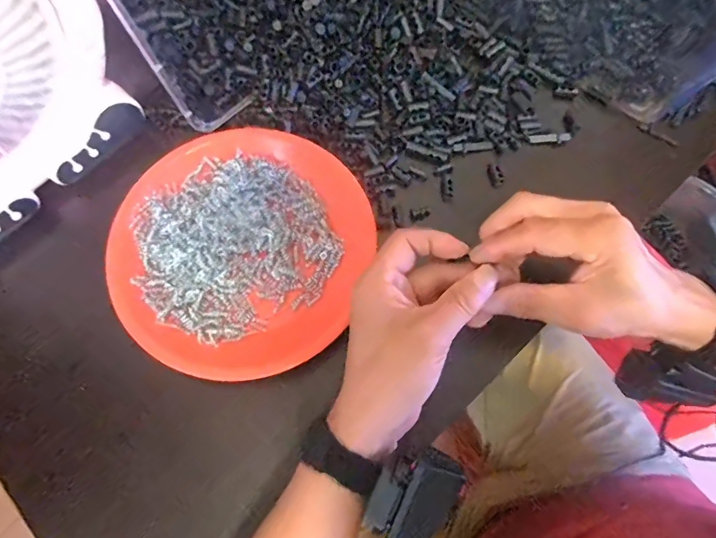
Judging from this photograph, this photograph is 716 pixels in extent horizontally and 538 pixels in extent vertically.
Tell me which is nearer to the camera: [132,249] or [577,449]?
[132,249]

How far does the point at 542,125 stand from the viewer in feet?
1.341

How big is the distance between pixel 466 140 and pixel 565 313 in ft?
0.587

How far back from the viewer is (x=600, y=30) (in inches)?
16.76

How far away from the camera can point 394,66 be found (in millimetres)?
412

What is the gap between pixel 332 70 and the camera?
40.5 cm

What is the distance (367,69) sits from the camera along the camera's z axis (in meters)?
0.411

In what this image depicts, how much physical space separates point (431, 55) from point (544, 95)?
10.8 cm

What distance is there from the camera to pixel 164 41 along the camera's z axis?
372mm

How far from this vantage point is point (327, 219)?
378mm

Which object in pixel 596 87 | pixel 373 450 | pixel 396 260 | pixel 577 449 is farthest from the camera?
pixel 577 449

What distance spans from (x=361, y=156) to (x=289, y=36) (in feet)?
0.383

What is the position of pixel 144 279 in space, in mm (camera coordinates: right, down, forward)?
(-160, 8, 352)

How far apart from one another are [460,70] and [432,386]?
0.949ft

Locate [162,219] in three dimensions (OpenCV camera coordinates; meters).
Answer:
(-0.151, -0.038, 0.364)

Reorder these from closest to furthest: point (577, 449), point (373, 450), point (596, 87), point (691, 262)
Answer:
point (373, 450)
point (596, 87)
point (577, 449)
point (691, 262)

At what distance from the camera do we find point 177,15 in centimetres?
37.5

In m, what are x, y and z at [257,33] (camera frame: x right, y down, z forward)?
(-0.084, -0.196, 0.392)

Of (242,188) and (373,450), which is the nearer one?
(373,450)

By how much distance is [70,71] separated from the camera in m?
0.346

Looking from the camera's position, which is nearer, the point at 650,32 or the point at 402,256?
the point at 402,256

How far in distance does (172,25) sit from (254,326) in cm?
24.6

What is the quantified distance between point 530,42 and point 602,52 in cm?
6.4
